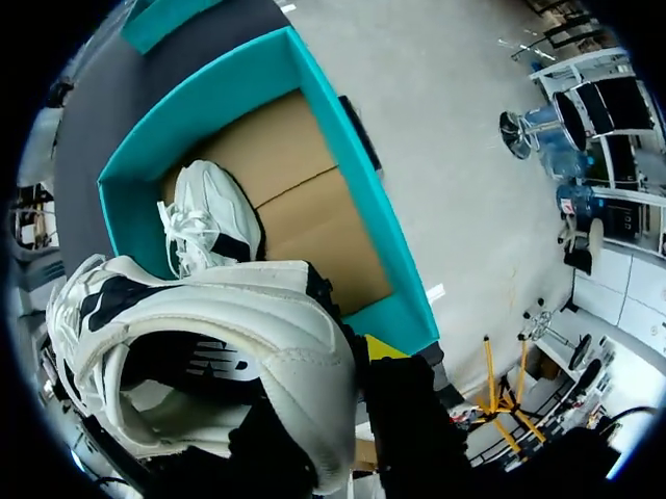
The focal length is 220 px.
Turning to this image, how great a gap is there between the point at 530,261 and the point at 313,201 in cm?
180.7

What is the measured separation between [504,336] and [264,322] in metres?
2.01

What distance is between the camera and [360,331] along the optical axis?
0.928 ft

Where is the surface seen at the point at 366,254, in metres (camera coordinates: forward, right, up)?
(0.317, 0.025, 0.003)

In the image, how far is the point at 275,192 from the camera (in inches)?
11.14

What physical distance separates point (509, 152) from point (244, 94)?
1640 millimetres

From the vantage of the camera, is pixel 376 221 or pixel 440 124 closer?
pixel 376 221

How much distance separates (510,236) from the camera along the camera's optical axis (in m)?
1.23

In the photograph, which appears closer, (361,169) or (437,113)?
(361,169)

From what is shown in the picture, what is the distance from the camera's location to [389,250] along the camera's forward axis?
228 millimetres

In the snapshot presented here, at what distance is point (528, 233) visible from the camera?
1255 millimetres

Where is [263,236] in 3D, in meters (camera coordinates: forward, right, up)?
(0.296, -0.122, 0.028)

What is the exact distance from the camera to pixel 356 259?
31.7 cm

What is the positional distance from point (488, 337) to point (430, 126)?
1.56m

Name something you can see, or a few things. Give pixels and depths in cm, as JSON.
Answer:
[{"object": "box", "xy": [302, 156], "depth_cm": 27.5}]

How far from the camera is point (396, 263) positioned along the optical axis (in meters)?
0.23

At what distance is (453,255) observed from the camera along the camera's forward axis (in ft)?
3.92
